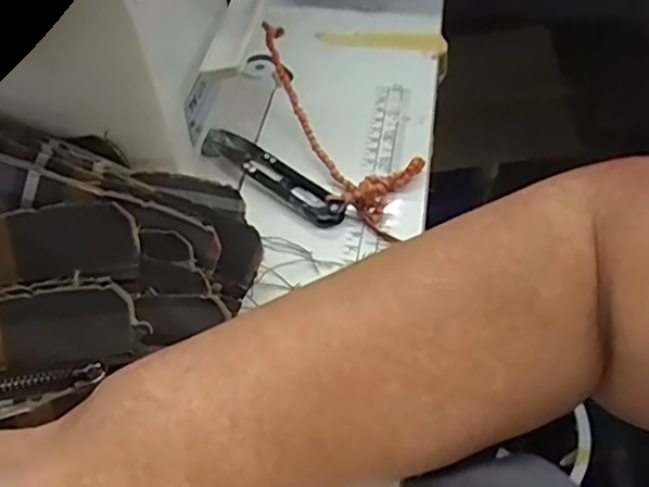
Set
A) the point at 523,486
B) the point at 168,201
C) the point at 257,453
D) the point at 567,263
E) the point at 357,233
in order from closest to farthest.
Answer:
the point at 257,453 → the point at 567,263 → the point at 168,201 → the point at 357,233 → the point at 523,486

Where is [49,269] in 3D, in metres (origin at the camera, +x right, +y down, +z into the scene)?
(-0.116, 0.011, 0.269)

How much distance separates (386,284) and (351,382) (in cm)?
4.0

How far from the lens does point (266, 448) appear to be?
0.715 ft

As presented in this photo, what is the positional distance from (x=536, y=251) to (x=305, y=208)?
144 millimetres

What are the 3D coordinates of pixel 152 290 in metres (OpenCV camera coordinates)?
(-0.074, 0.020, 0.276)

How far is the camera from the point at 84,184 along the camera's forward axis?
0.284 meters

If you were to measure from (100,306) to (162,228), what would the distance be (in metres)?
0.042

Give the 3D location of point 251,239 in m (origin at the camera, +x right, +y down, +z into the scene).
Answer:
(-0.035, -0.002, 0.303)

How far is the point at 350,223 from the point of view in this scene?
34.8cm

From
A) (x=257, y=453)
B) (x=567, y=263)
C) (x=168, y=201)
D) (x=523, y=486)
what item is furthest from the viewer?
(x=523, y=486)

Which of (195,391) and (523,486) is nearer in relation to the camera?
(195,391)

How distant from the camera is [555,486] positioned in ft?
1.556

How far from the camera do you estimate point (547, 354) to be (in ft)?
0.786

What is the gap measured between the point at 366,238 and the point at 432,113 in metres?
0.112

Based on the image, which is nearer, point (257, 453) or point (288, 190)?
point (257, 453)

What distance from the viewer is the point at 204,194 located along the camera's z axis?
30.9 centimetres

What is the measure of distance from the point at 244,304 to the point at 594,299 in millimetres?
155

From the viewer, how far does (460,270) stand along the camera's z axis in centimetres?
24.0

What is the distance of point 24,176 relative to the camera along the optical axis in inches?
10.98

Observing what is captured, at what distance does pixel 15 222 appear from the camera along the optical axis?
26.5 centimetres

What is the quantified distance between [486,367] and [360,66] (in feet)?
0.879

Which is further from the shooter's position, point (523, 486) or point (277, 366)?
point (523, 486)
